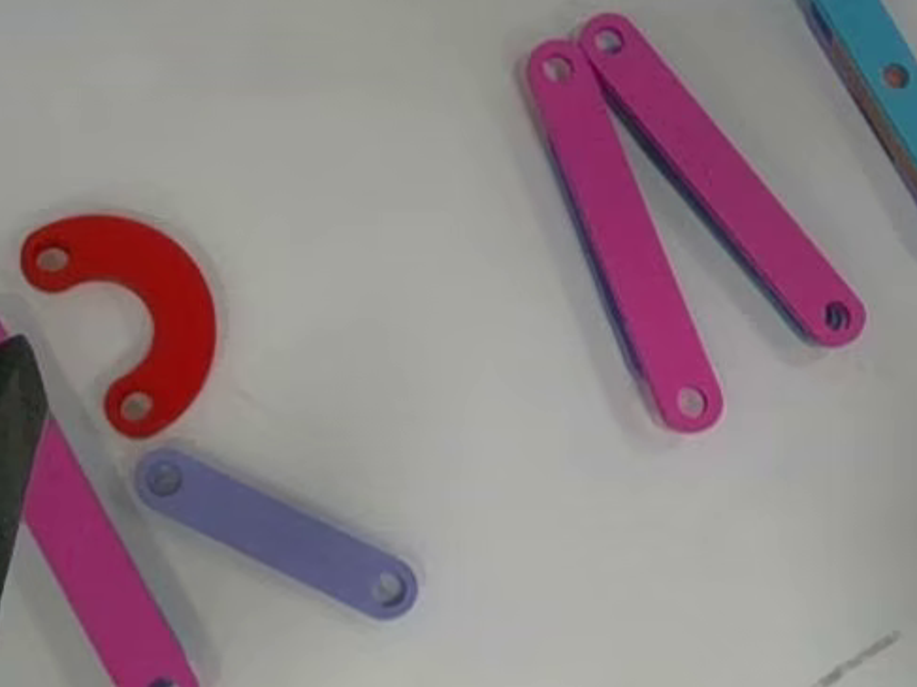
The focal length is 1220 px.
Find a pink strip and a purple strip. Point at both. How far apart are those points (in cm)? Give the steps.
Pink strip: at (64, 520), depth ≈ 33.4 cm
Purple strip: at (277, 531), depth ≈ 34.8 cm
Gap across the image ≈ 5.7 cm
Depth gap = 34.8 - 33.4 = 1.4 cm
Total distance = √(gap across the image² + depth gap²) = √(5.7² + 1.4²) = 5.9 cm
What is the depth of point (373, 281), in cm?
37.0
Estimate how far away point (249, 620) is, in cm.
34.8
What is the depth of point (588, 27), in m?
0.385
